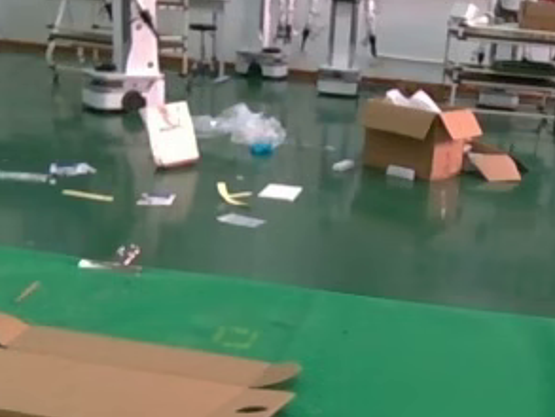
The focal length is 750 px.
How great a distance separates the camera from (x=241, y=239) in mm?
3413

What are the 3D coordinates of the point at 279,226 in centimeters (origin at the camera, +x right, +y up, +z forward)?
(1.6, -9.1, 362.3)

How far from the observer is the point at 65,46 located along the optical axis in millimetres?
7580

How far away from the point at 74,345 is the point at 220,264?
94.75 inches

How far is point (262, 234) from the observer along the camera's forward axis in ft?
11.54

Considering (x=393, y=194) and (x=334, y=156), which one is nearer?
(x=393, y=194)

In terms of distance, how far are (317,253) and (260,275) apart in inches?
14.50

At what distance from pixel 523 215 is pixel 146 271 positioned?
11.469ft

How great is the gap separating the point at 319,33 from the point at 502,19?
1674mm

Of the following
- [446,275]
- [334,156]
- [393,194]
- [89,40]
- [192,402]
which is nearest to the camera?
[192,402]

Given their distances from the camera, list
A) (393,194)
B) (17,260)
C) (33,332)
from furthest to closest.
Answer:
1. (393,194)
2. (17,260)
3. (33,332)

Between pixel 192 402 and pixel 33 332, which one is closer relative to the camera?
pixel 192 402

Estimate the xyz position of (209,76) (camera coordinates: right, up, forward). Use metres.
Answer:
(-0.611, 1.215, 7.222)

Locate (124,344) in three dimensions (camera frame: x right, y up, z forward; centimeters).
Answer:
(-14.4, -13.0, 72.6)

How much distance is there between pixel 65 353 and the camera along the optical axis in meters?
0.70

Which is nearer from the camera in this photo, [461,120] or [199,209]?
[199,209]

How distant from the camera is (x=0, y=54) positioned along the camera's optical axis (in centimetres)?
775.7

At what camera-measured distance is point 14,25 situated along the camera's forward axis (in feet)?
24.92

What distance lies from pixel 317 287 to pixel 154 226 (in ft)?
3.10

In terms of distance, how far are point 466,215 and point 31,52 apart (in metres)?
5.19

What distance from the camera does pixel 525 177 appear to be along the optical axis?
15.742 ft

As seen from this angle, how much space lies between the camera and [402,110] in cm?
450.5

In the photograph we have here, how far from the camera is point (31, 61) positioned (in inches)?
299.87
